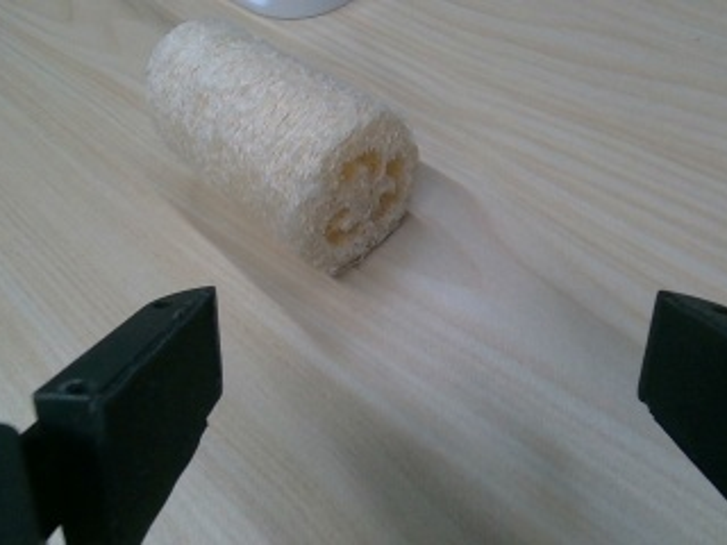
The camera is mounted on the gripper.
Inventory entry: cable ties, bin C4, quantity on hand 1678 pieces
> Estimate the distance from the camera to the loofah roll at pixel 282,139. (Unit: inches) No need to be exact.
around 5 inches
> Judging by depth only, is pixel 496,339 nearer to the viewer than pixel 696,341?
no
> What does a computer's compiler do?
Translates source code into lower-level code.
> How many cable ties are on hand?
1678 pieces
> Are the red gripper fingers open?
They're open, but black, not red.
> What depth would a depth sensor at the camera report for pixel 228,248 (inches)? No need to be exact.
around 7 inches
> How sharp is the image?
Somewhat soft and grainy.
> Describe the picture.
A pale, fibrous cylinder with holes in its end lies on a light wood-grain surface, with dark gripper fingers at the left and right edges.
